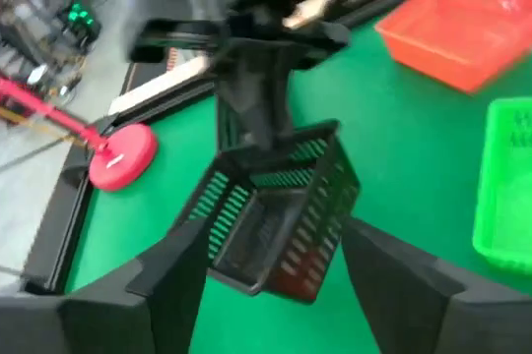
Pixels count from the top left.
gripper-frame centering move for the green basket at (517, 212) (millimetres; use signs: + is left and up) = (-232, -69)
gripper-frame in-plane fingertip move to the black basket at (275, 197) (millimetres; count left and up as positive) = (-14, -57)
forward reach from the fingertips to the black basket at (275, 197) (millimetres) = 168
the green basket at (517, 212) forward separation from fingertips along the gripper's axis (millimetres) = 161
